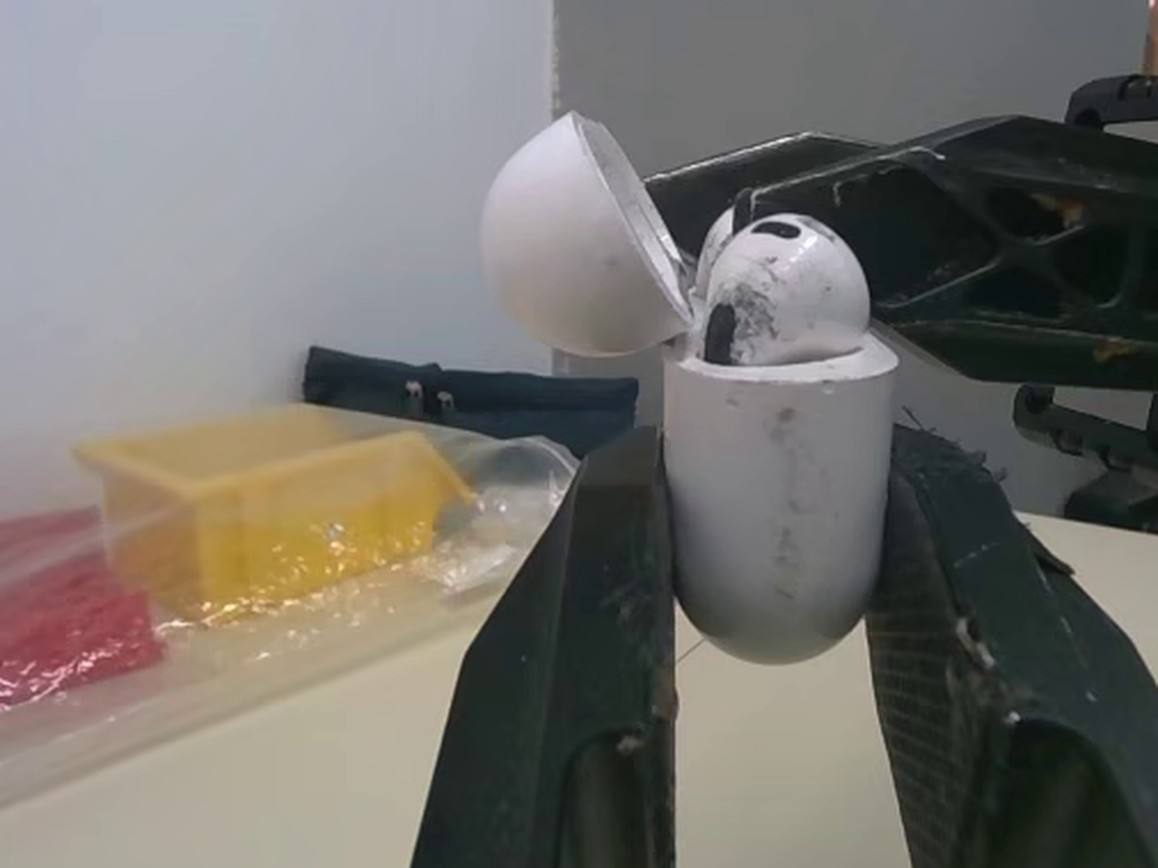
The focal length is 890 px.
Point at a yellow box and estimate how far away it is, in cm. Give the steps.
Location: (234, 514)
Edges: (111, 537), (455, 474)
Size in pixels = sqrt((455 - 111)**2 + (537 - 474)**2) = 350 px
True size ~ 18.9 cm
Depth = focal length * true size / size in pixels = 890 * 18.9 / 350 = 48.1 cm
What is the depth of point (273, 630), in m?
0.416
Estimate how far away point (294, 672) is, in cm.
39.8
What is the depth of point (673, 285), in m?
0.077
